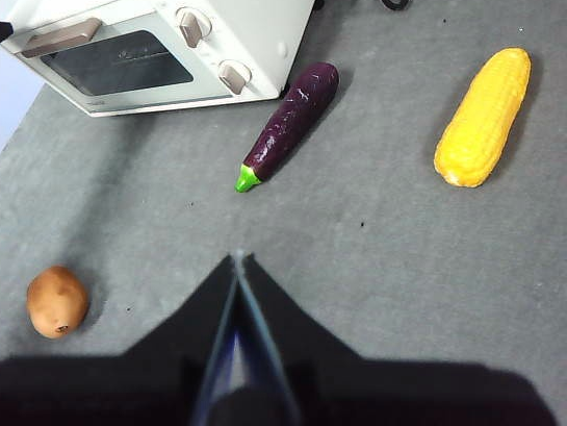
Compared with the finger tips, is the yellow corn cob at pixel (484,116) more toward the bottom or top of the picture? top
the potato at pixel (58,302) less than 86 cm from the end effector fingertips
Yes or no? yes
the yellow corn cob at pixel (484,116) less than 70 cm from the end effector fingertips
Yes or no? yes
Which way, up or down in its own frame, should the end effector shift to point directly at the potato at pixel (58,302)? down
